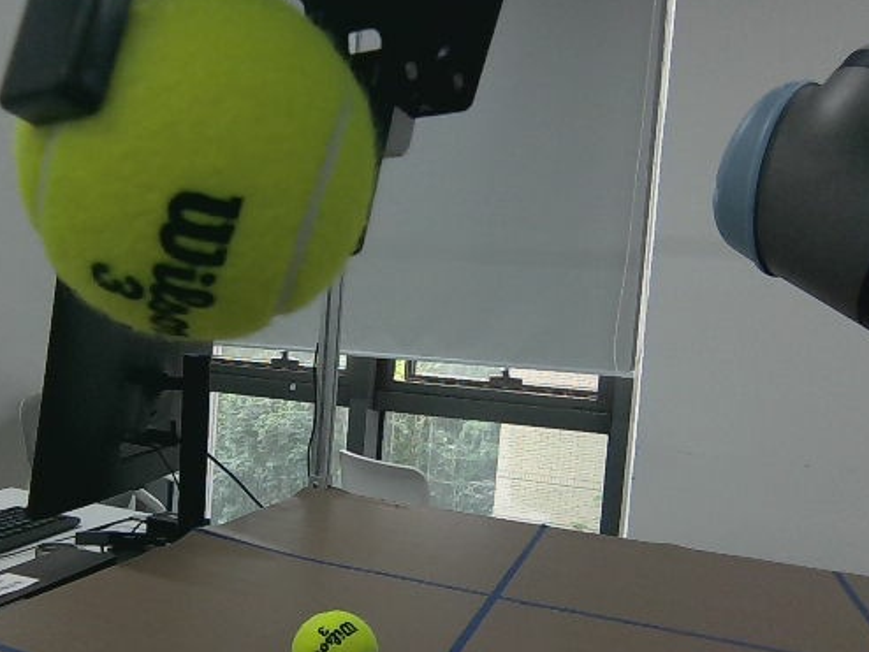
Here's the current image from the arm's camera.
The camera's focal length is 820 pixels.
- How far into the scene is the ball seen at x=197, y=208, counting from the camera in mm?
- approximately 135 mm
- check: width of the ball seen at x=197, y=208 < 100 mm?
- yes
